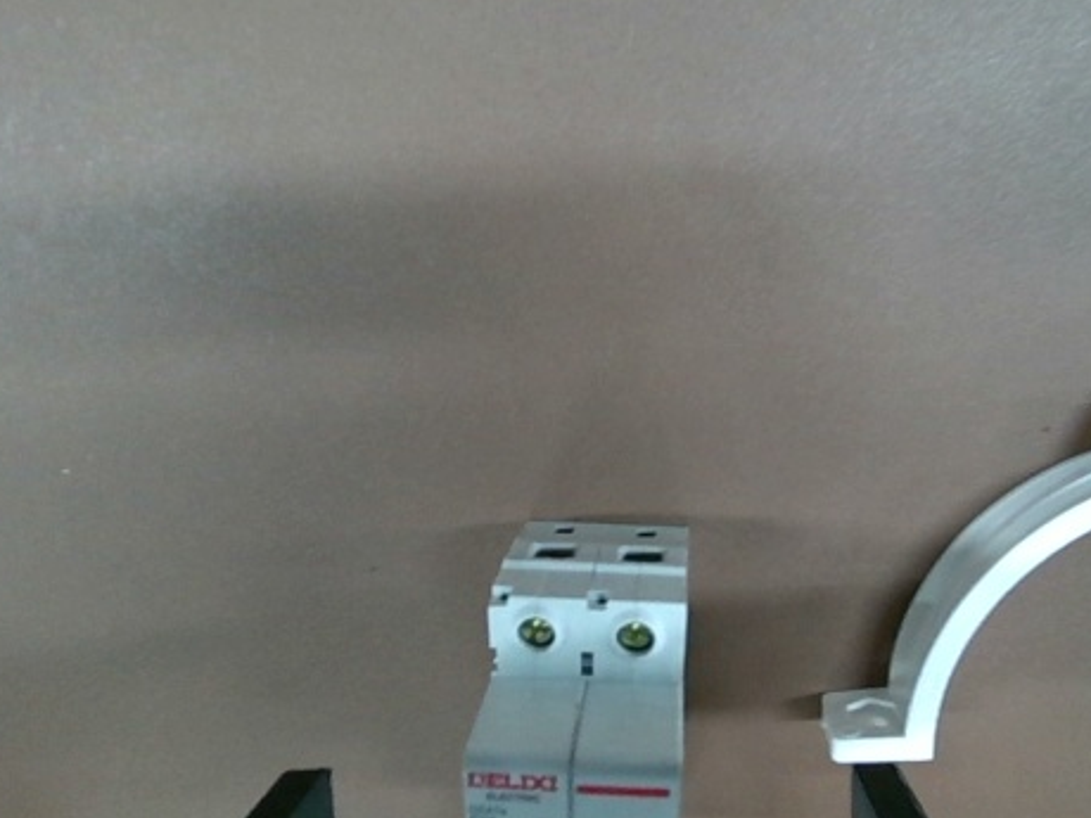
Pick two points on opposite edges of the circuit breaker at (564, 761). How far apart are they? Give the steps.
True size ≈ 3.5 cm
Edges: (466, 758), (682, 766)
Size in the image = √((682 − 466)² + (766 − 758)²) = 216 px
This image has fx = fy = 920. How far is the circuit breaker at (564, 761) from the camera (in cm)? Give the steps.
Depth = focal length × true size ÷ size in the image = 920 × 3.5 ÷ 216 = 14.9 cm
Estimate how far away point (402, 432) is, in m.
0.199
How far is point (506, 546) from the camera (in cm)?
20.5
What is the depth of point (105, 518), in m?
0.208
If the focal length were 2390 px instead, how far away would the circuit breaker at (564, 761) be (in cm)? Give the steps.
Depth = focal length × true size ÷ size in the image = 2390 × 3.5 ÷ 216 = 38.7 cm
